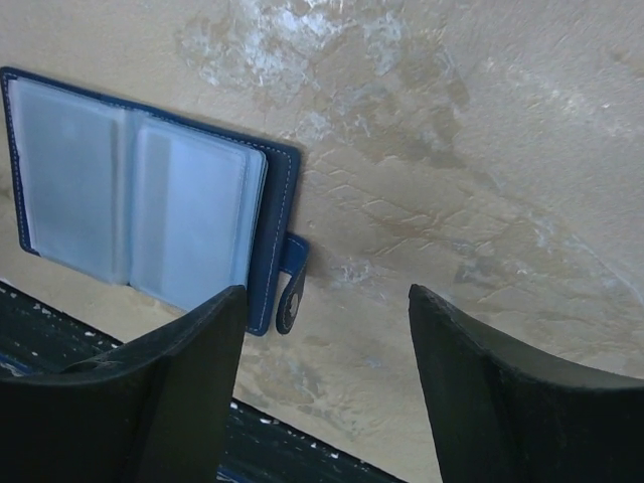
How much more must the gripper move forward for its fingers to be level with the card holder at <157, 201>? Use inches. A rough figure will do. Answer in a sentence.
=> Moving straight along its axis, the tool tip reaches the level of the card holder at <157, 201> after 2 in.
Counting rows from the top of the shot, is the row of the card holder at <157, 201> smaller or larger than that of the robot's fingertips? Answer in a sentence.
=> The row number is smaller for the card holder at <157, 201>.
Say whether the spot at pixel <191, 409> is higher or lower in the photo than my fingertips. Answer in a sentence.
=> The spot at pixel <191, 409> is lower in the photo.
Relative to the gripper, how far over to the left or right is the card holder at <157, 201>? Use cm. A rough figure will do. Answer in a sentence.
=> The lateral shift required before the jaws line up with the card holder at <157, 201> is 8 cm left.
